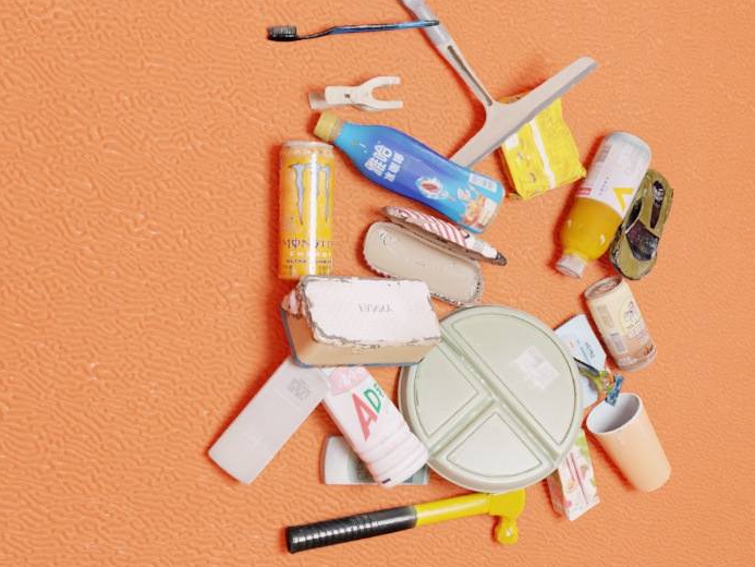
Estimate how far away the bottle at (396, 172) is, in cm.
111.1
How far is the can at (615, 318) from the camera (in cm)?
129.8
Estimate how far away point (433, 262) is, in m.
1.109
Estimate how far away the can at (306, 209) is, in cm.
107.2
